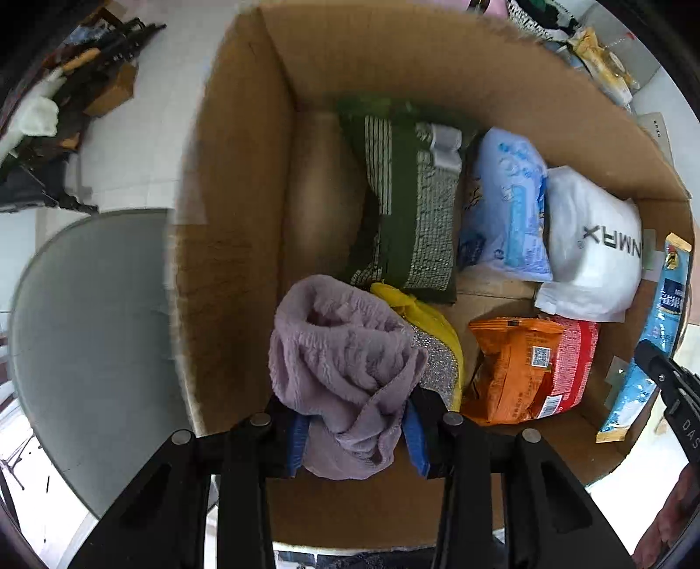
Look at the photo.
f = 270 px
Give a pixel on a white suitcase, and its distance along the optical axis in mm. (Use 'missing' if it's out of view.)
missing
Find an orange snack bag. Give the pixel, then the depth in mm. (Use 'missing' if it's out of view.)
<516, 368>, 153 millimeters
